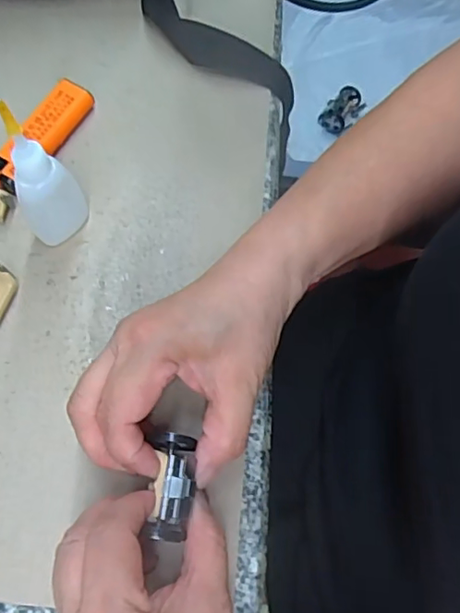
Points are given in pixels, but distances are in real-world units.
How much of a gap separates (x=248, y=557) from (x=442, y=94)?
263mm

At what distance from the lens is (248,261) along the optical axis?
271mm

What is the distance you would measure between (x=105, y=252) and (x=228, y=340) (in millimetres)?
114

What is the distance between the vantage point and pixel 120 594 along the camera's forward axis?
194 millimetres

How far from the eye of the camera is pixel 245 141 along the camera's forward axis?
1.206 ft

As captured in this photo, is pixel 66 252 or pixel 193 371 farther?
pixel 66 252

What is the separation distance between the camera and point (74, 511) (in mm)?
269

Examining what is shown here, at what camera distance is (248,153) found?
1.196ft

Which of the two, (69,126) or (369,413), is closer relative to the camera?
(369,413)

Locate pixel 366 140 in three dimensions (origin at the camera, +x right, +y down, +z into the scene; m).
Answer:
(0.072, -0.087, 0.312)

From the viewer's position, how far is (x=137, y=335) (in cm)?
23.7

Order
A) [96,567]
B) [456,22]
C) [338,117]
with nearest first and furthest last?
[96,567] → [338,117] → [456,22]

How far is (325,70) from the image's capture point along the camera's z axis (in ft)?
2.41

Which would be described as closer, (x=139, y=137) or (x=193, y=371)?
(x=193, y=371)

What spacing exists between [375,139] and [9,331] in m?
0.22

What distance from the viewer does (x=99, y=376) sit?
0.24 meters

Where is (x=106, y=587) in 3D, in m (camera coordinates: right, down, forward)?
(-0.046, 0.105, 0.194)

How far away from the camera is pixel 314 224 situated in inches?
11.20

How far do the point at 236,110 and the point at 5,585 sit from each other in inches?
12.23

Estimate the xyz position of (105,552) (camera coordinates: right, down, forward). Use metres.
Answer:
(-0.048, 0.096, 0.203)

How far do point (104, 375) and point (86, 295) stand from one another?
8.3cm

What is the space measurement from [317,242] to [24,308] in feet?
0.54

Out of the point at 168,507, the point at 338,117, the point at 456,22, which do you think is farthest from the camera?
the point at 456,22
